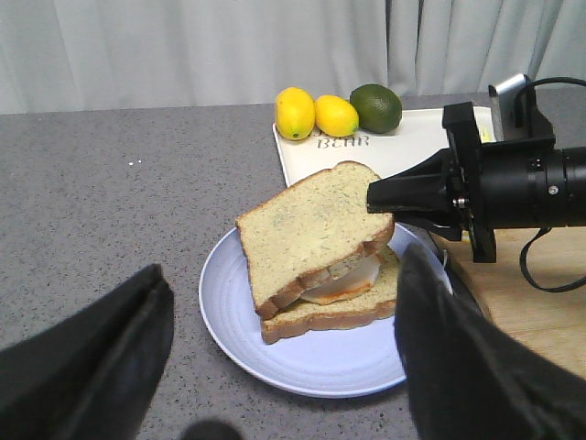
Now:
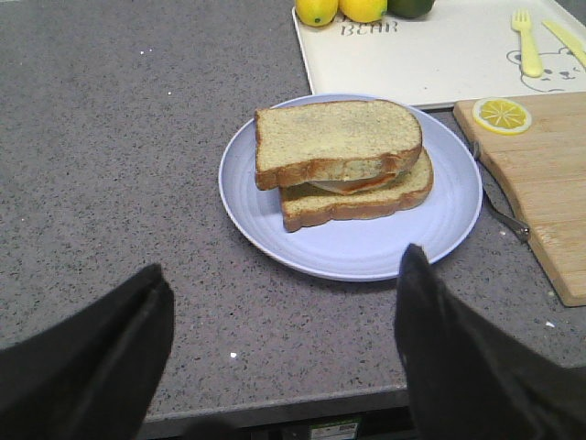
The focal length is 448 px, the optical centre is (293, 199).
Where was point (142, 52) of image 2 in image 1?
[131, 163]
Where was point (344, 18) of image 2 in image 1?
[320, 133]
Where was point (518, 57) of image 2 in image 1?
hidden
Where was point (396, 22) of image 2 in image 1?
[368, 136]
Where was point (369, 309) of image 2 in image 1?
[349, 428]
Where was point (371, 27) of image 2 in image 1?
[345, 141]
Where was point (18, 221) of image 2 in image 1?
out of view
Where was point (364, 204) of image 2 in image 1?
[342, 315]
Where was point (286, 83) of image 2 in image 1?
[266, 192]
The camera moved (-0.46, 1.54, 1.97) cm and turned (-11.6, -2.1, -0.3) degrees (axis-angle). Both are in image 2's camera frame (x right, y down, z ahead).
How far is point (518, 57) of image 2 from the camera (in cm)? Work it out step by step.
Match in image 1: hidden, so can't triangulate
Depth by eye: about 56.5 cm
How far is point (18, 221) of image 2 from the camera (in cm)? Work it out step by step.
Match in image 1: out of view, so can't triangulate
Depth by eye: about 39.7 cm
